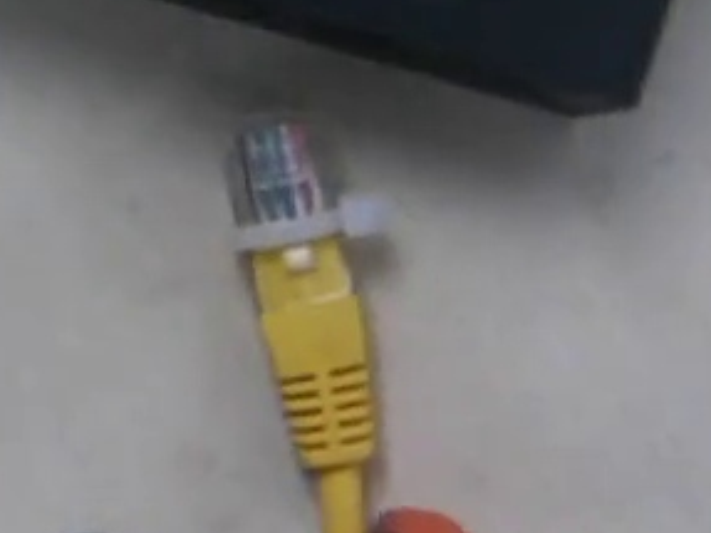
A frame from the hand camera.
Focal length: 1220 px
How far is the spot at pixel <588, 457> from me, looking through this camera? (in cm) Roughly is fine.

I'd estimate 14 centimetres.

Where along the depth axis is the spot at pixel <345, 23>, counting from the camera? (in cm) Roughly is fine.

11 centimetres from the camera.

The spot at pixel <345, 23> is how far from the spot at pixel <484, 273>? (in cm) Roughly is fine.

About 4 centimetres apart.

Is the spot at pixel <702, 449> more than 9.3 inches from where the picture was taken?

No

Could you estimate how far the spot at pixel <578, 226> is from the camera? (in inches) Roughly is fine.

That's 6 inches.

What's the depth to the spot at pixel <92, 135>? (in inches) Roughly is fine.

Roughly 5 inches from the viewpoint.

